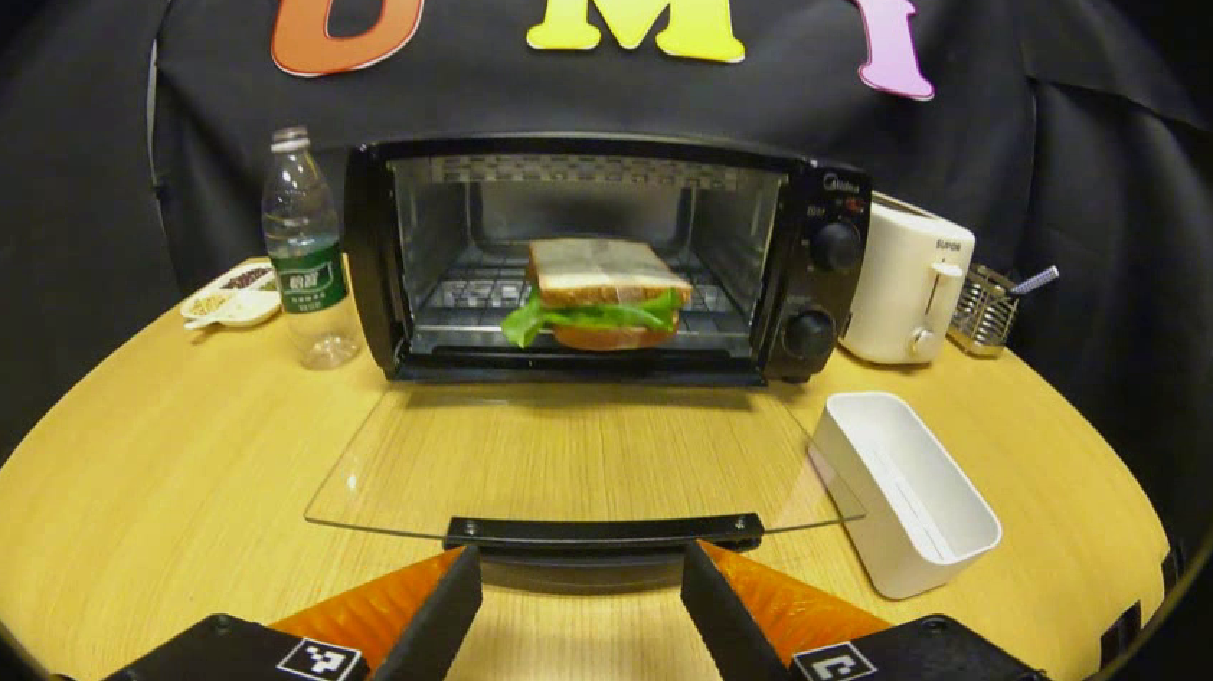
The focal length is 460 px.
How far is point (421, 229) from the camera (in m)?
0.293
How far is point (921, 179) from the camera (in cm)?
58.1
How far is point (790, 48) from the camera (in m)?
0.503
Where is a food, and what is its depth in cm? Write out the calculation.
Pixel: (607, 297)
Edges: (529, 291), (690, 298)
Span in pixels = √((690 - 529)² + (298 - 291)²) = 161 px
True span ≈ 9.6 cm
Depth = focal length · true span / span in pixels = 460 · 9.6 / 161 = 27.4 cm
